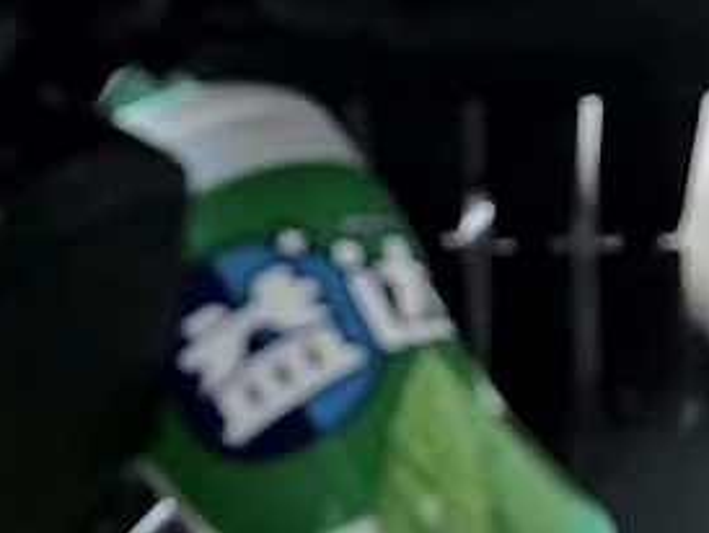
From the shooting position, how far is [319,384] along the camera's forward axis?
7.9cm

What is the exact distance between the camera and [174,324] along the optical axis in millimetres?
77

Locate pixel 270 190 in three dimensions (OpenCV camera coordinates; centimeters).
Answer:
(-0.8, -0.8, 8.4)

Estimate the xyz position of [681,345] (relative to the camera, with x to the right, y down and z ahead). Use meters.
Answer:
(0.048, 0.012, 0.108)

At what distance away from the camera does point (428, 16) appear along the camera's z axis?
0.210 ft

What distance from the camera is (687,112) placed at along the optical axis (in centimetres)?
9.0

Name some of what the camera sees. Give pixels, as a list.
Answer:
- small green-and-white bottle (342, 456)

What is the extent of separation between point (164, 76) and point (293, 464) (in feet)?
0.132

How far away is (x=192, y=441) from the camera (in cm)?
8.2

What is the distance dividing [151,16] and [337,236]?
28mm

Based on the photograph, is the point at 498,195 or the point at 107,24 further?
the point at 498,195

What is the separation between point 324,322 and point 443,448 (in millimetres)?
18

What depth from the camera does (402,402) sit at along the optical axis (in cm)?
8.0

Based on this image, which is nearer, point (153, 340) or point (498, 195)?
point (153, 340)

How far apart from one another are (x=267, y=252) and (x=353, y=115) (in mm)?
23

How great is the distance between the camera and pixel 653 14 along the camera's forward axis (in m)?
0.063

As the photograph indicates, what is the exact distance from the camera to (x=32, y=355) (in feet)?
0.210
